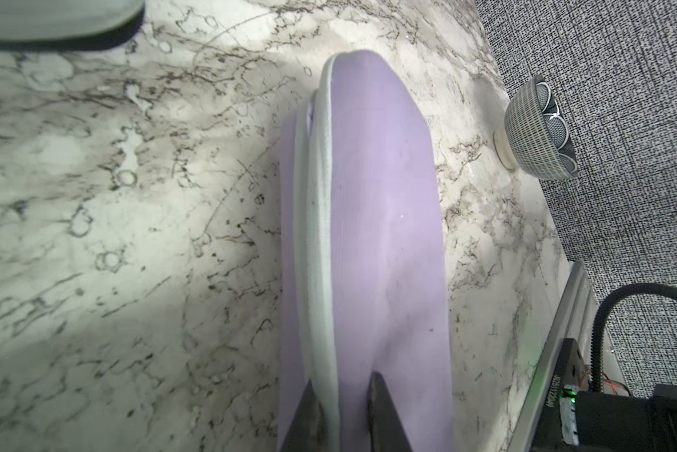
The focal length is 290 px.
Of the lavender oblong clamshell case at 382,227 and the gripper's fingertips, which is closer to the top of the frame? The lavender oblong clamshell case at 382,227
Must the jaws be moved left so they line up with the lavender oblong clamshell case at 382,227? Nope
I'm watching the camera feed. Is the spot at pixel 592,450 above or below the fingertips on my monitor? Below
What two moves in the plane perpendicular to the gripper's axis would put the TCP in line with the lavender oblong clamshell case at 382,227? Right 1.6 centimeters, up 3.8 centimeters
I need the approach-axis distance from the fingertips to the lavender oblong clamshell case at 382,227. Roughly 3.2 centimeters
